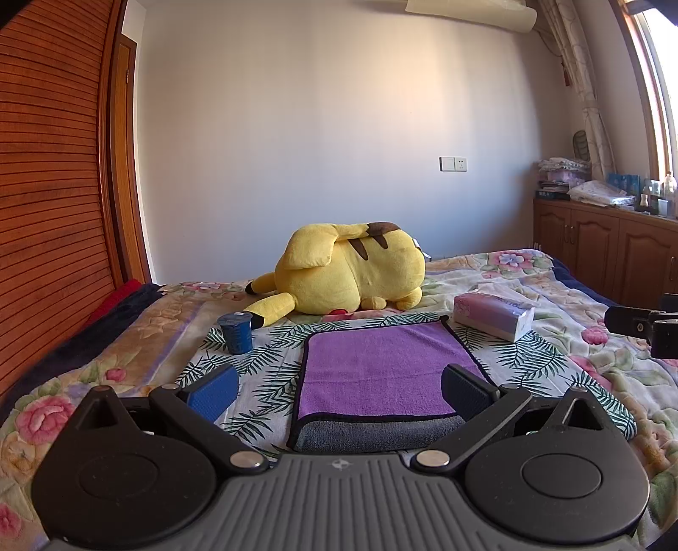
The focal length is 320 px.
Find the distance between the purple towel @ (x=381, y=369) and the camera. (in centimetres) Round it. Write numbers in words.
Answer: Forty-eight centimetres
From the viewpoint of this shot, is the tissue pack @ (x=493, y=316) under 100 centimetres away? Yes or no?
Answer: Yes
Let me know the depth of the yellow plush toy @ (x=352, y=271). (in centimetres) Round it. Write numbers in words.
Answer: Seventy-seven centimetres
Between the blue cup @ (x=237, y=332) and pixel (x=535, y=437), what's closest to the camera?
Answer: Pixel (x=535, y=437)
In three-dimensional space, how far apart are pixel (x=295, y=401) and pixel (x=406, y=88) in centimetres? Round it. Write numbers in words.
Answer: One hundred seventy-seven centimetres
